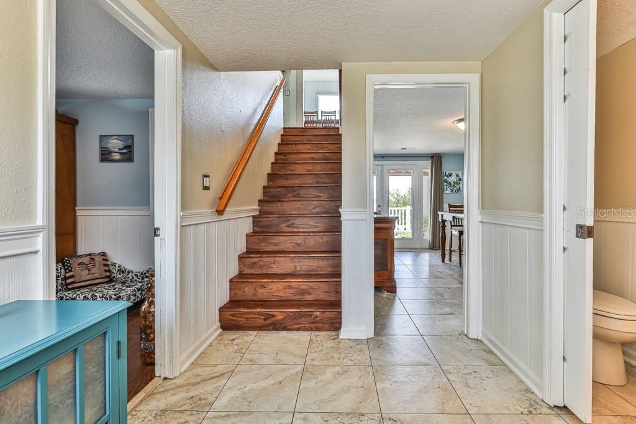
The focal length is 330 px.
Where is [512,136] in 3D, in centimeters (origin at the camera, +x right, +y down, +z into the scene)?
(119, -46, 204)

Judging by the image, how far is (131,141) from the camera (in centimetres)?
360

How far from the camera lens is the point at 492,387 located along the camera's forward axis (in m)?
1.83

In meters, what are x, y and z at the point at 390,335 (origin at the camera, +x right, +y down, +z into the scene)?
(0.56, 0.96, 2.58)

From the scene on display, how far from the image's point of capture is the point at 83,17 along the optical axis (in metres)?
2.05

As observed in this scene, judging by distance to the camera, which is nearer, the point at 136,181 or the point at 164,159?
the point at 164,159

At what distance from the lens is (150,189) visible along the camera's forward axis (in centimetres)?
353

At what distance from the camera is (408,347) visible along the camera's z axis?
7.76 feet

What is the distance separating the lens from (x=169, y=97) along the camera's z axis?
1.93m

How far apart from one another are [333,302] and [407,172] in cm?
553

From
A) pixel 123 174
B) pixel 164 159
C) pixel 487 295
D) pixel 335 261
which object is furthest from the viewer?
pixel 123 174

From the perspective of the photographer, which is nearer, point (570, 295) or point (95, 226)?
point (570, 295)

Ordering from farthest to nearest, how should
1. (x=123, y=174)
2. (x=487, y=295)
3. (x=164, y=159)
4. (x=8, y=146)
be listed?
(x=123, y=174) > (x=487, y=295) > (x=164, y=159) > (x=8, y=146)

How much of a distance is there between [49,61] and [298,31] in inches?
52.2

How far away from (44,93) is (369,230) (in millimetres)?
1979

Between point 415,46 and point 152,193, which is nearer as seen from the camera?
point 415,46

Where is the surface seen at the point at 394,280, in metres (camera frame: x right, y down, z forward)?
(0.90, 0.81, 3.89)

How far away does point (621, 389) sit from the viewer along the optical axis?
1.80m

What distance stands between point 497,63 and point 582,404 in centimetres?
200

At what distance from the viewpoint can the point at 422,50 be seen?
2.28 meters

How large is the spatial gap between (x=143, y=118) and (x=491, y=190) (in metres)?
3.48

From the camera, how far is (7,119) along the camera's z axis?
0.99 m

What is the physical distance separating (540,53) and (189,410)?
8.37ft
